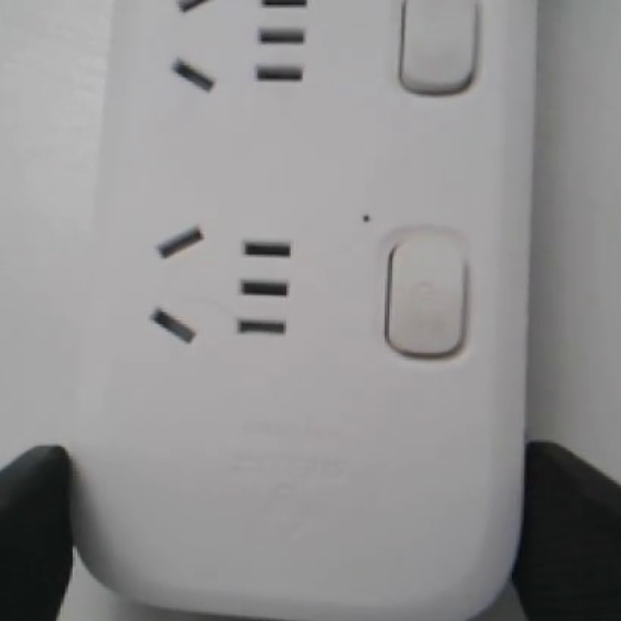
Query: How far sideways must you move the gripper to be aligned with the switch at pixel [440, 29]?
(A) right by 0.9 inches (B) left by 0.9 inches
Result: (A)
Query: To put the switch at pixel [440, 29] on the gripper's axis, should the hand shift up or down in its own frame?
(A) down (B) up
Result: (B)
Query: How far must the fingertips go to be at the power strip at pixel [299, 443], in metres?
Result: 0.017 metres
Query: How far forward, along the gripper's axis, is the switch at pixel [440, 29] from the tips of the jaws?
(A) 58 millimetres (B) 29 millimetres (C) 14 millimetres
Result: (B)
